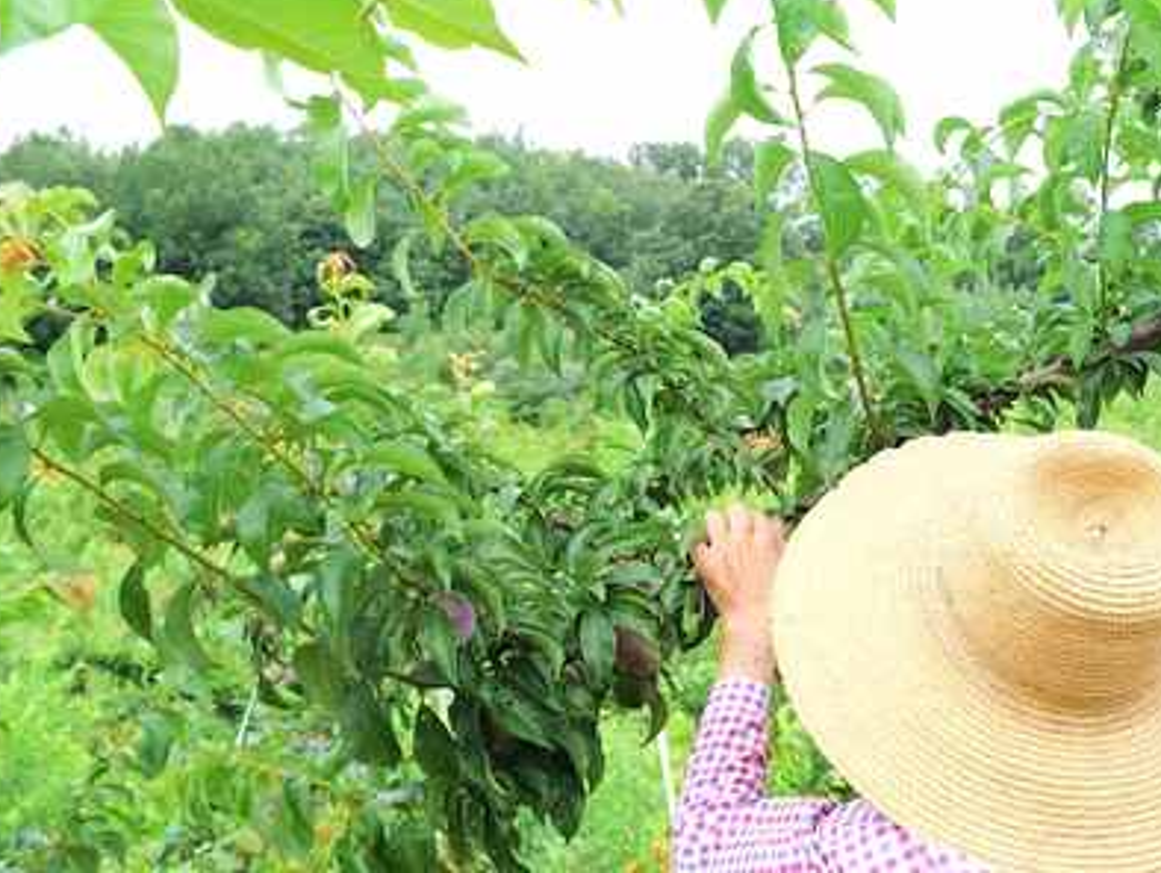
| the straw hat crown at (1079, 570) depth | 6.7 feet |
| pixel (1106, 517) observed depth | 6.8 feet |
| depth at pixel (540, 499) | 8.1 feet |
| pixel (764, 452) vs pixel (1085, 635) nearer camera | pixel (1085, 635) |
